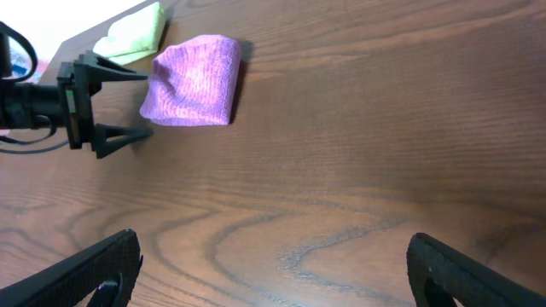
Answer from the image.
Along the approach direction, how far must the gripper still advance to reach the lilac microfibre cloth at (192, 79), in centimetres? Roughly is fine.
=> 32cm or so.
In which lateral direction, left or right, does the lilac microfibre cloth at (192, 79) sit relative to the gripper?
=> Left for the lilac microfibre cloth at (192, 79).
